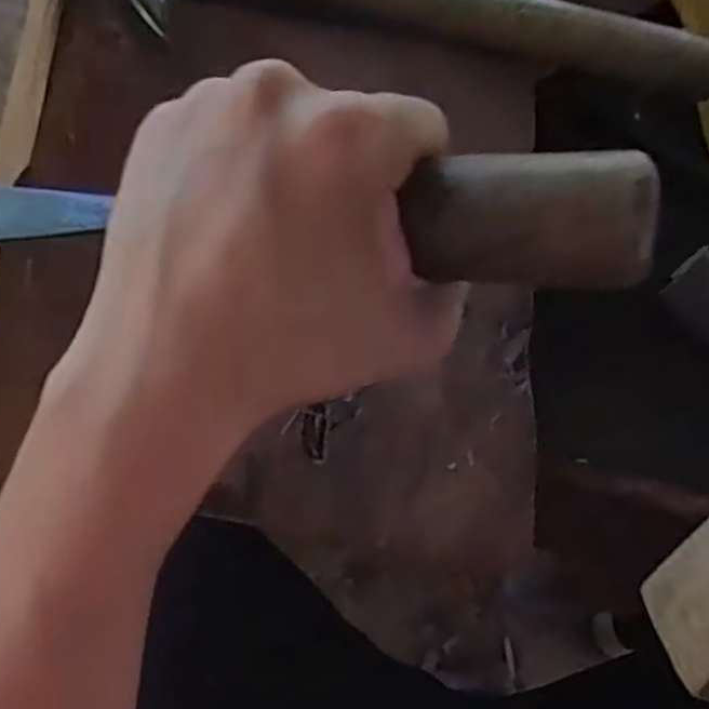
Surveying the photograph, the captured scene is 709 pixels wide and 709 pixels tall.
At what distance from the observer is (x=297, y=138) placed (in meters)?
0.180

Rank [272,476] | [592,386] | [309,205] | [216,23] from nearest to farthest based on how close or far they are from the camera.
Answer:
[309,205] < [272,476] < [216,23] < [592,386]

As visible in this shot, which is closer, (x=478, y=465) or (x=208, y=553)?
(x=478, y=465)

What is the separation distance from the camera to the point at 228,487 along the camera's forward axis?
302 millimetres

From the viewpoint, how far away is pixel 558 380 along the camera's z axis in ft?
1.546

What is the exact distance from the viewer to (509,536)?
31.6 cm

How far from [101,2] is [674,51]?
257 mm

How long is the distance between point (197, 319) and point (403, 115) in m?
0.069

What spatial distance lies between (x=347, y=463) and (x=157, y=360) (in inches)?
5.23

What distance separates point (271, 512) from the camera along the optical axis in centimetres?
30.9

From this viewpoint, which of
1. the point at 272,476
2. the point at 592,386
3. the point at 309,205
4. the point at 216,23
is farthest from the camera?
the point at 592,386

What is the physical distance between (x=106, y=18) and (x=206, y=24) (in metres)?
0.044

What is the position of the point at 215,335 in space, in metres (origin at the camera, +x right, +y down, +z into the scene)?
(-0.033, -0.005, 0.193)

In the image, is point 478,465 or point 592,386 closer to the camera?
point 478,465

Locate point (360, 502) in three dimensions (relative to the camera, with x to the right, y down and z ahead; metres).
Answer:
(0.002, 0.057, 0.310)

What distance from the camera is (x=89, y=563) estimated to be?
0.676 ft

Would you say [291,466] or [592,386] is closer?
[291,466]

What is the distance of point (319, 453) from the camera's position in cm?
31.3

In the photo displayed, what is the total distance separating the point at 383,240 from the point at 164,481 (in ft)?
0.273

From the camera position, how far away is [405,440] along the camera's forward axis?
0.318 metres

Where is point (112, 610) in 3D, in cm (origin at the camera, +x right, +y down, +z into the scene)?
(-6.8, 7.1, 22.4)

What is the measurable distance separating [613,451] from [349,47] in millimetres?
255

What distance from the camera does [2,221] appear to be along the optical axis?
26.0 cm
